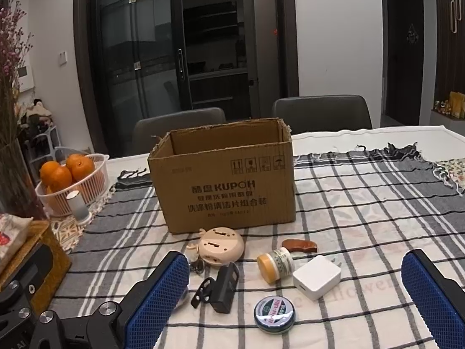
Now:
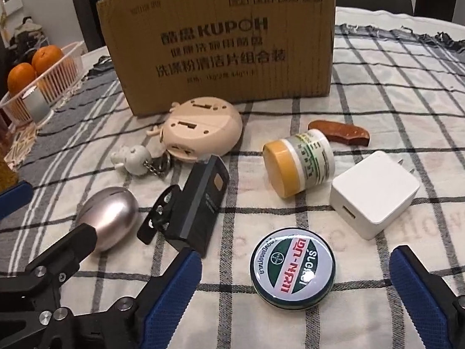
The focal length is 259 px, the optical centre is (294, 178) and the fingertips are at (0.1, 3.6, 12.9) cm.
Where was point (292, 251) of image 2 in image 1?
[273, 305]
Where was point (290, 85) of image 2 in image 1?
[271, 217]
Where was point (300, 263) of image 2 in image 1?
[277, 310]
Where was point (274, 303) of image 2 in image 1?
[266, 331]
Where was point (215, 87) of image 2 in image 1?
[225, 220]
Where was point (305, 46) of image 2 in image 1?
[277, 195]
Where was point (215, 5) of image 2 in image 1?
[224, 173]
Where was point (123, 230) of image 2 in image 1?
[180, 302]
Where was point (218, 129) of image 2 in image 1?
[231, 248]
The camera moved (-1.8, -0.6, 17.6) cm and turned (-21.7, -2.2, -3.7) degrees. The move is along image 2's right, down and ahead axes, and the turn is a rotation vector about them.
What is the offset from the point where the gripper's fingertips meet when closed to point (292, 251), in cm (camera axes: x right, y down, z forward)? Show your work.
In image 1: (273, 305)
Lens distortion: too large to triangulate
Depth ≈ 14.3 cm
Right of the camera ≈ -0.1 cm
Down from the camera ≈ 4.2 cm
From the fingertips = (right, down, depth) − fingertips = (-0.1, 4.2, 14.3) − (0.1, 3.6, 12.9) = (-0.2, 0.6, 1.4) cm
Between the fingers? maybe
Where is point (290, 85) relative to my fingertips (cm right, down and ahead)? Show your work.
In image 1: (271, 217)
Lens distortion: too large to triangulate
Depth ≈ 25.6 cm
Right of the camera ≈ -0.4 cm
Down from the camera ≈ -9.6 cm
From the fingertips = (right, down, depth) − fingertips = (-0.4, -9.6, 25.6) − (0.1, 3.6, 12.9) = (-0.5, -13.2, 12.7) cm
Between the fingers? no
